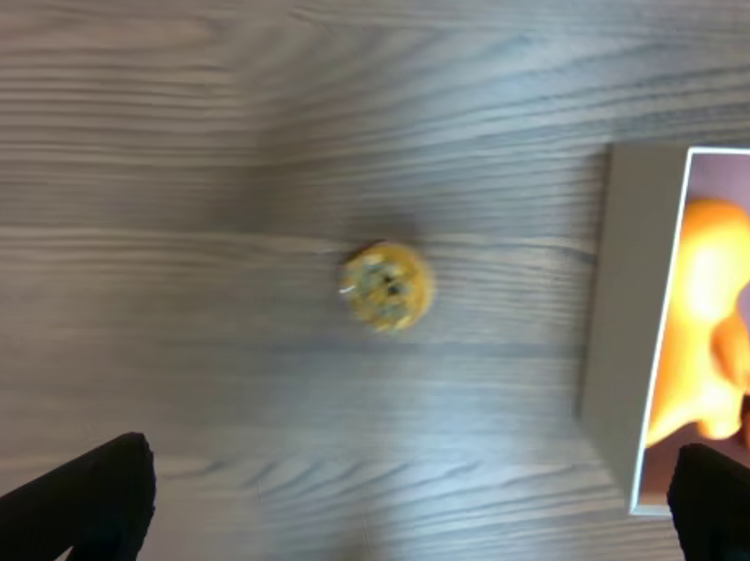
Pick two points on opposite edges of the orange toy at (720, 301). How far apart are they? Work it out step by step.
Actual span ≈ 13.5 cm
Edge pixels: (699, 432), (736, 204)
Apparent span = √((736 − 699)² + (432 − 204)²) = 231 px
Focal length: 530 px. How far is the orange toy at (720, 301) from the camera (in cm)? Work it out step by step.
Depth = focal length × actual span / apparent span = 530 × 13.5 / 231 = 31.0 cm
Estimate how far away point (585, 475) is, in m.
0.382
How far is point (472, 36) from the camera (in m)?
0.310
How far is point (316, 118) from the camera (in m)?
0.319
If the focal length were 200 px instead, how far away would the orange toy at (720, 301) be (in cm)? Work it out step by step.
Depth = focal length × actual span / apparent span = 200 × 13.5 / 231 = 11.7 cm
